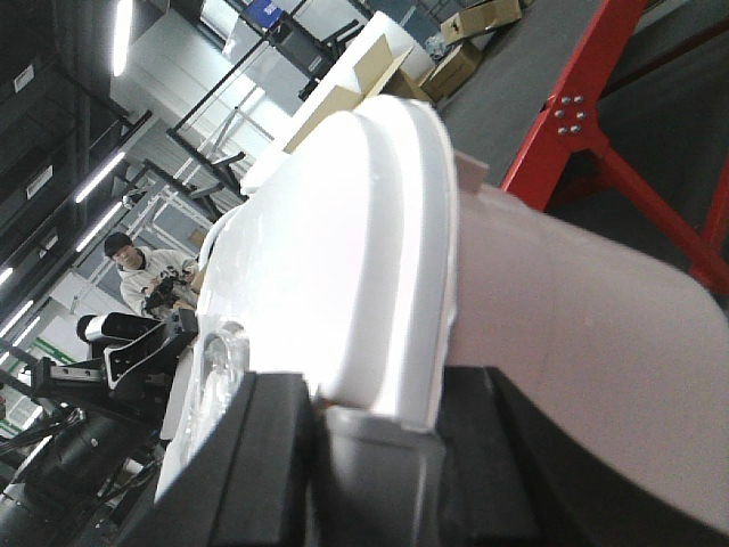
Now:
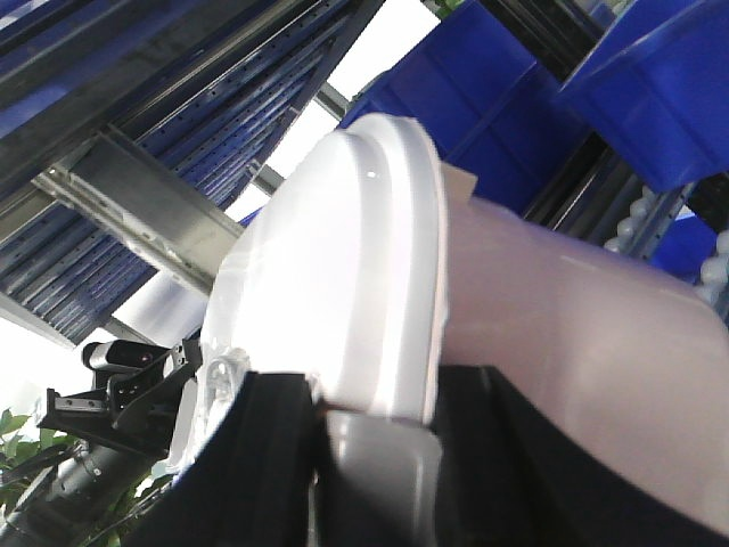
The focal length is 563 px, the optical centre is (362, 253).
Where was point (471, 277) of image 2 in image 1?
[475, 274]
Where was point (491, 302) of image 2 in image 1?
[496, 301]
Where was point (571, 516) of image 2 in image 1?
on the gripper
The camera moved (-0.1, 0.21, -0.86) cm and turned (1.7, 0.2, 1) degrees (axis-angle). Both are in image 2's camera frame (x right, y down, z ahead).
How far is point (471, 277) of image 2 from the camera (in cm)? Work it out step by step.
Same point in image 1: (475, 274)
Lens distortion: small
Corrected for the turn = (475, 274) rotated by (-1.7, -0.2, -1) degrees = (474, 289)
Parallax in y = 289 - 277 = 12 px
Pixels from centre = 289 - 253 = 36 px
Depth = (focal length * move down - pixels from centre * move ahead) / parallax = (563 * 0.21 - 36 * (-0.86)) / 12 = (118.23 - (-30.96)) / 12 = 149.19 / 12 = 12.4 cm
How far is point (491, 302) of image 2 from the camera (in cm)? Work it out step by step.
Same point in image 1: (496, 301)
Lens distortion: small
Corrected for the turn = (496, 301) rotated by (-1.7, -0.2, -1) degrees = (495, 315)
Parallax in y = 315 - 302 = 13 px
Pixels from centre = 315 - 253 = 62 px
Depth = (focal length * move down - pixels from centre * move ahead) / parallax = (563 * 0.21 - 62 * (-0.86)) / 13 = (118.23 - (-53.32)) / 13 = 171.55 / 13 = 13.2 cm
